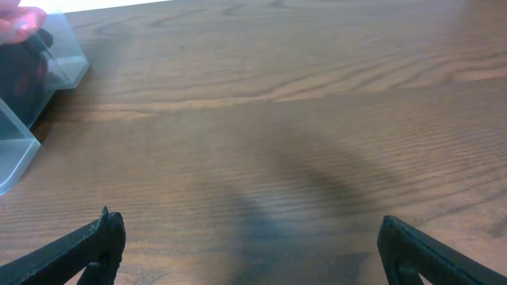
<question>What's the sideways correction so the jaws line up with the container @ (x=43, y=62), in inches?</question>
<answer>11 in left to line up with the container @ (x=43, y=62).</answer>
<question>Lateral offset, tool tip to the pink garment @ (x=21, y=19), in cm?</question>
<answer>Around 27 cm left.</answer>
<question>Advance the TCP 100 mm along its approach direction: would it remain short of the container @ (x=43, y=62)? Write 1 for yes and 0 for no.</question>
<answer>1</answer>
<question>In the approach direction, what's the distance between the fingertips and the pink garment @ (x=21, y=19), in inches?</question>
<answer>10 in from the fingertips.</answer>
